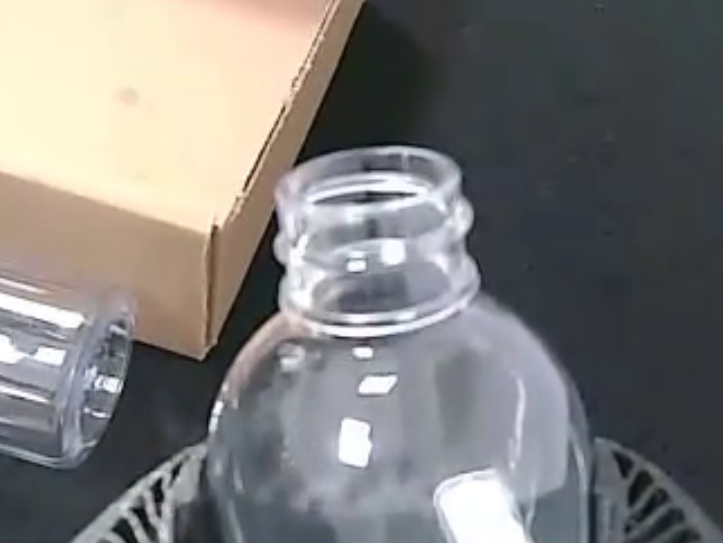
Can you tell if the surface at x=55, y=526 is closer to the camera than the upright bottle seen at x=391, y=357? No.
